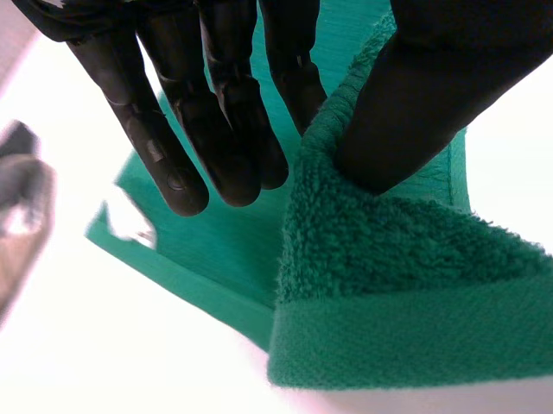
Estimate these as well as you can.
Please tell me the depth of point (93, 235) as seen from the camera. Measure in millimetres. Number only.
309
Distance between point (84, 178) and point (94, 366) please
Measure in millimetres. Number only.
182
point (108, 250) further than 530 millimetres from cam
Answer yes or no.
no
If you measured straight from point (47, 178) to point (79, 320) with a ruler, what would you get? Measure in millimetres. Number only.
163
I want to know how far point (84, 178) is from the camera. Measure in millimetres. Number only.
344
How far is point (33, 85) from me, looking through this camera? Measure in millimetres. Number only.
505
Kindly provide the distance between point (108, 250) and point (33, 85). Measure in millimetres. Number only.
374
